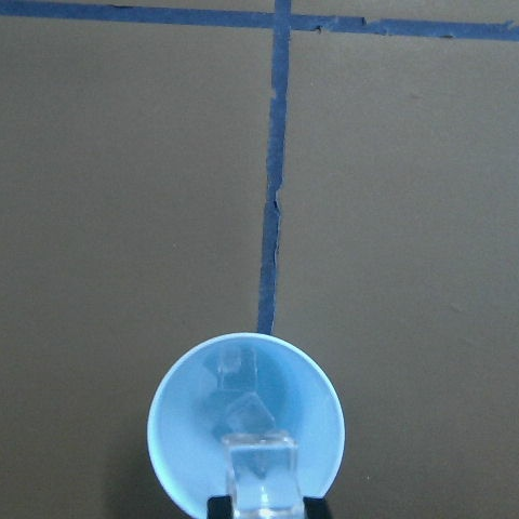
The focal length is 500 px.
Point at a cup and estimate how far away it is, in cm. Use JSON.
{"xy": [201, 443], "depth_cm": 25.2}
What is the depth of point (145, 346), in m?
0.282
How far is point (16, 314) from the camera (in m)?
0.283
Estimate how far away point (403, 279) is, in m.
0.284
